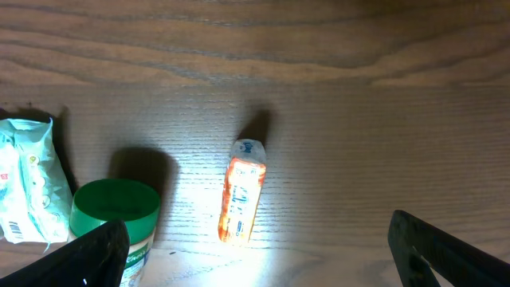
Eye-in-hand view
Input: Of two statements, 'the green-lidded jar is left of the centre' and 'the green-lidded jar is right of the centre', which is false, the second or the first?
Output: the second
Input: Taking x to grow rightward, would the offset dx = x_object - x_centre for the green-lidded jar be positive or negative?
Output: negative
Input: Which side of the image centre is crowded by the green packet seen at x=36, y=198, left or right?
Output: left
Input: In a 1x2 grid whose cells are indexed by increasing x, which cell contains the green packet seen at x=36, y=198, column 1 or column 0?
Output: column 0
